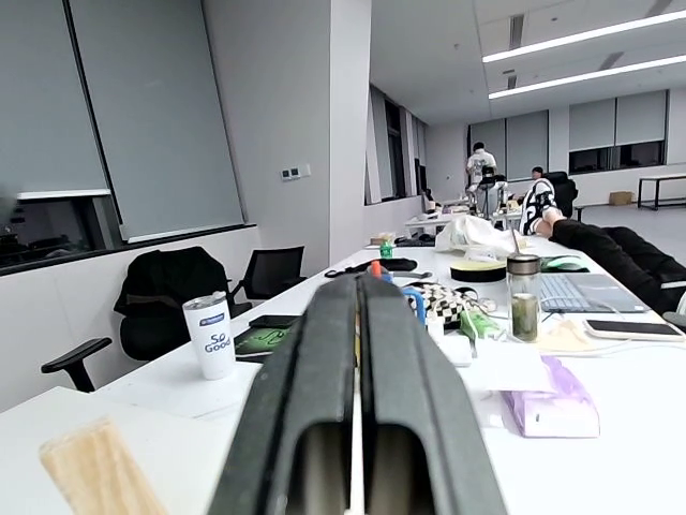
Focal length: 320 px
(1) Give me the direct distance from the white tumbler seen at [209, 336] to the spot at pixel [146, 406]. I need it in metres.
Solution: 0.169 m
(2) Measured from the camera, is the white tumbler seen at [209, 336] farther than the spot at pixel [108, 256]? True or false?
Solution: false
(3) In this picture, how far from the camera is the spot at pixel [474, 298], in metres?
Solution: 0.930 m
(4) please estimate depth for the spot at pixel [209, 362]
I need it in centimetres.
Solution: 70.4 cm
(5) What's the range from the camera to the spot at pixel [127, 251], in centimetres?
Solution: 182.0 cm
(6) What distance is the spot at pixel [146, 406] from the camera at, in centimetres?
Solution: 63.8 cm
